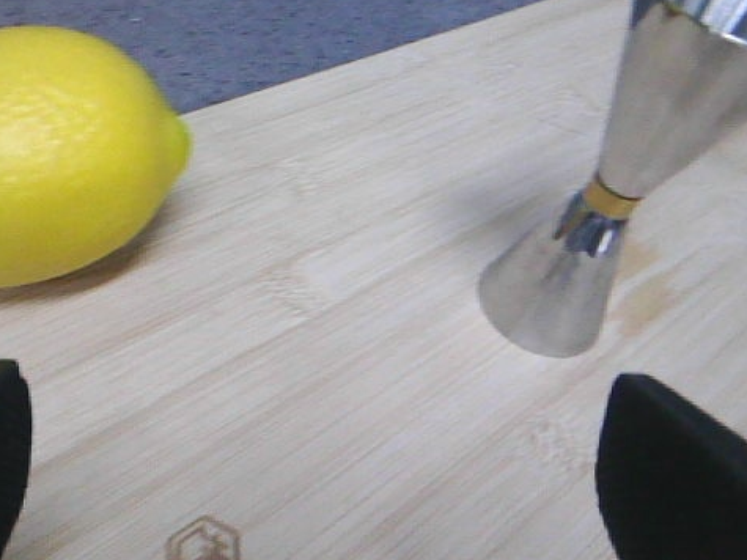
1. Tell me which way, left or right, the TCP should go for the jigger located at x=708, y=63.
Right.
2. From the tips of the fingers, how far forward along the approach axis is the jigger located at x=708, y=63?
6.6 cm.
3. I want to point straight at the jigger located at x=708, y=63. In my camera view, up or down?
Up.
